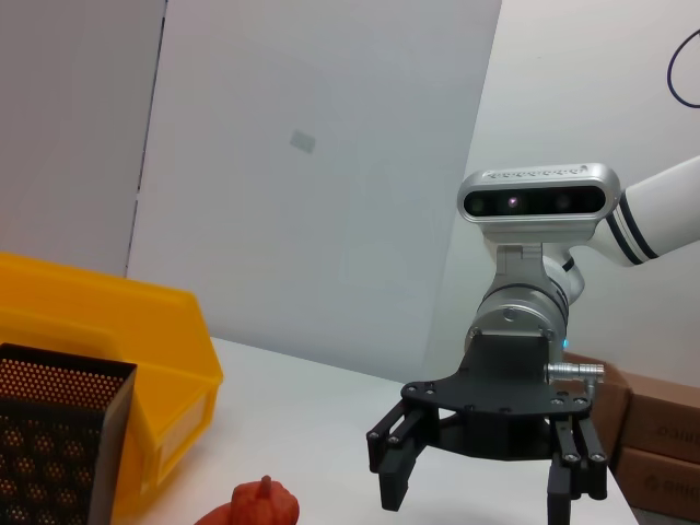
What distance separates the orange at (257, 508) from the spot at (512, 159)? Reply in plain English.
roughly 230 centimeters
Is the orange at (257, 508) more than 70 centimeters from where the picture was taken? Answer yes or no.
no
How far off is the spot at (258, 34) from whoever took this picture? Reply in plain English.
That's 82 centimeters.
